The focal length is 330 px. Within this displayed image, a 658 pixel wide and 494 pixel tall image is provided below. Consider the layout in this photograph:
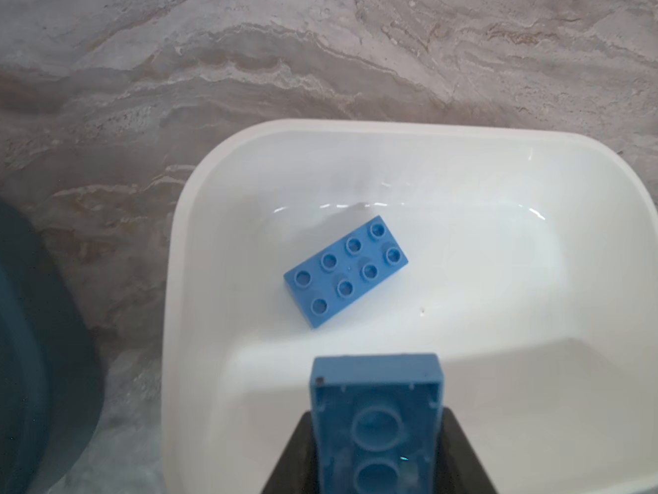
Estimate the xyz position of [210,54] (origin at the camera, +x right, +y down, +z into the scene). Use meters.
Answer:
(-0.076, -0.119, 0.231)

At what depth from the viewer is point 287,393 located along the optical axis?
0.603 ft

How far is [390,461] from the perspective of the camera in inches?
3.07

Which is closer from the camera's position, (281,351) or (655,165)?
(281,351)

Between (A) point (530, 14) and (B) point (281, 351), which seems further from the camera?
(A) point (530, 14)

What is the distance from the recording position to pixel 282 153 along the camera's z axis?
161 mm

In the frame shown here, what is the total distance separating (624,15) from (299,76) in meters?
0.333

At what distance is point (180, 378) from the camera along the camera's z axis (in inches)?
4.97

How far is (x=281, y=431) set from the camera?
176 mm

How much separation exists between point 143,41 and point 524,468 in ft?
1.032

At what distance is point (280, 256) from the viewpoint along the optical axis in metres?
0.198

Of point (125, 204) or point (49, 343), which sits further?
point (125, 204)

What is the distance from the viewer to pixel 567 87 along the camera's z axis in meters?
0.259

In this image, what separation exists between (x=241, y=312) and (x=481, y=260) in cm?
15.2

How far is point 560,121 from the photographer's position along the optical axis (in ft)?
0.821

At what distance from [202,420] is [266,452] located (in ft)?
0.156

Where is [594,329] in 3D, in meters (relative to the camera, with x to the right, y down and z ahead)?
(0.174, 0.050, 0.196)

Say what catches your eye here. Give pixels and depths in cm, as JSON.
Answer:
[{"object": "blue brick", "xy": [375, 474], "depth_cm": 7.9}]
